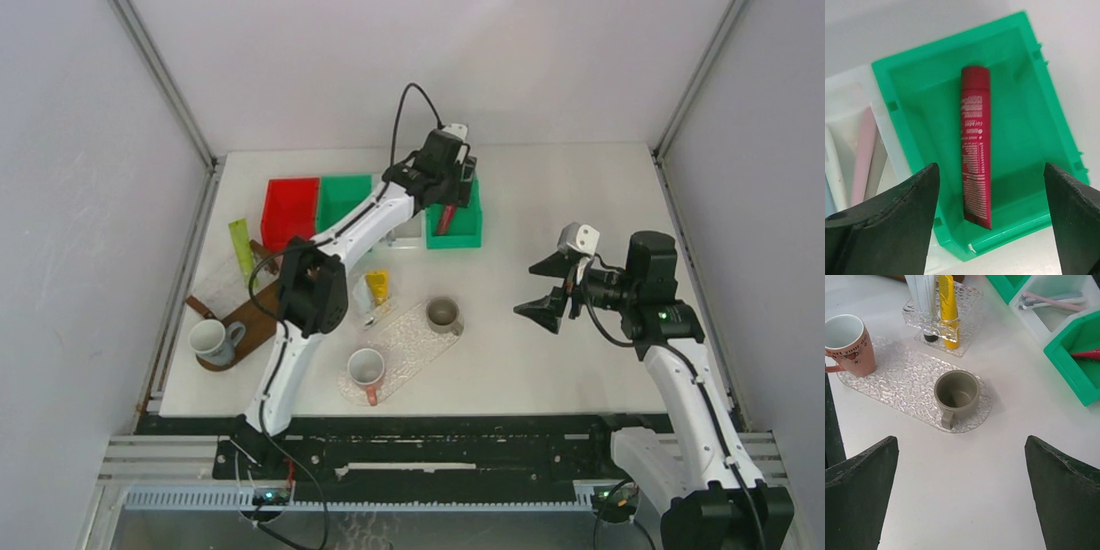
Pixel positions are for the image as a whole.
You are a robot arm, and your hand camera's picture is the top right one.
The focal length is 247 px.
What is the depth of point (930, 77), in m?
0.225
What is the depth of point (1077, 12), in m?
0.262
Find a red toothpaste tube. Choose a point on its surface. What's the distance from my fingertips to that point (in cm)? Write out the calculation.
Where the fingertips would meet: at (992, 167), depth ≈ 14.9 cm
Red toothpaste tube: at (975, 144), depth ≈ 22.2 cm
Forward = object depth - fingertip depth = 22.2 - 14.9 = 7.3 cm
Right of the fingertips ≈ -1.5 cm
Down from the fingertips ≈ -1.3 cm
Total distance = √(forward² + right² + down²) = √(7.3² + (-1.5)² + (-1.3)²) = 7.6 cm
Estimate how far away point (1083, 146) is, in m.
0.262
